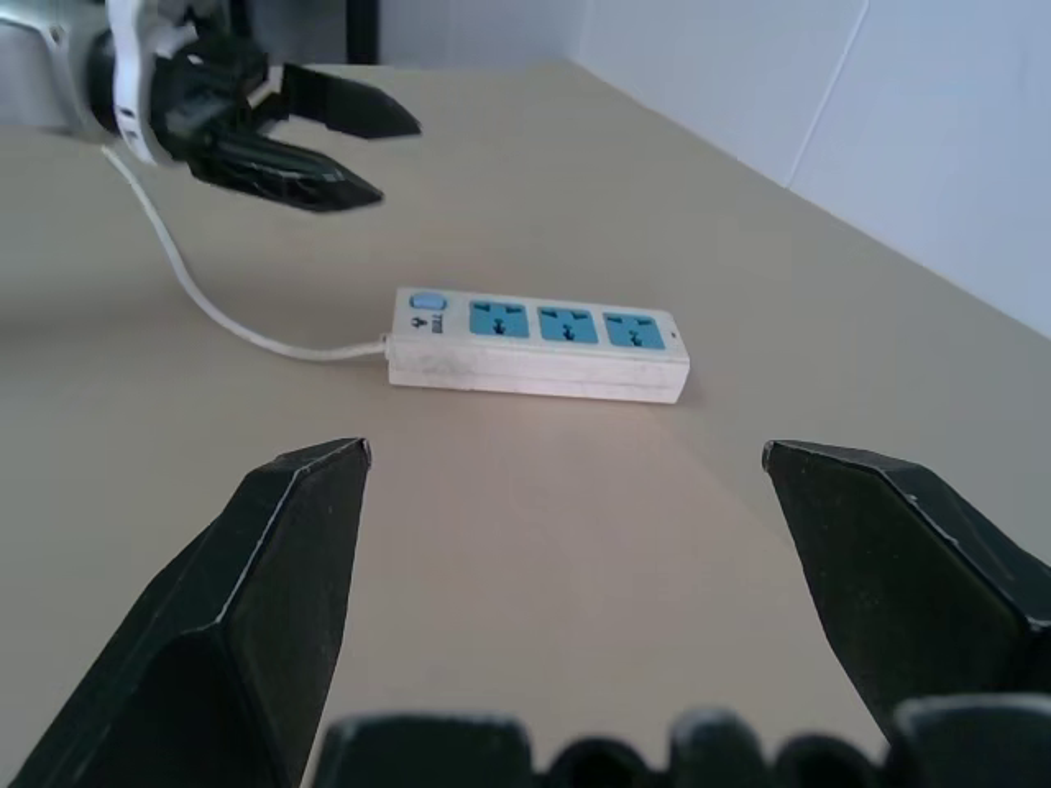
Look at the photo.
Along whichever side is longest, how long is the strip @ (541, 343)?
170 millimetres

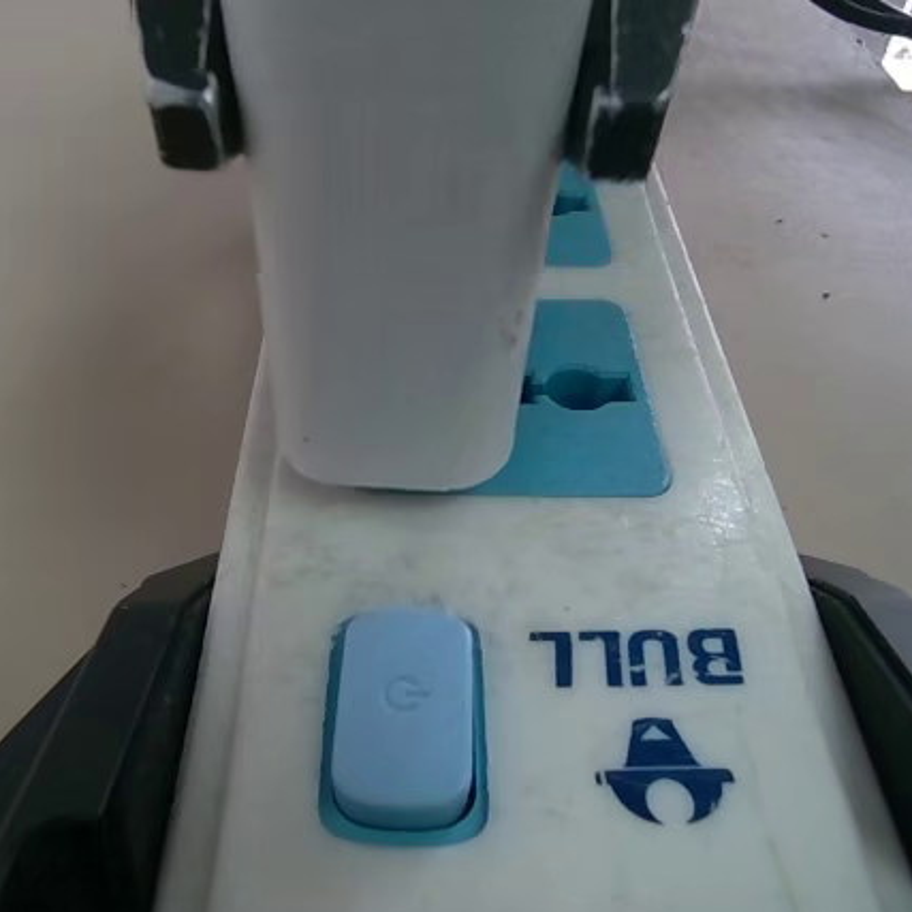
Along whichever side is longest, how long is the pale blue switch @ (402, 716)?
19 millimetres

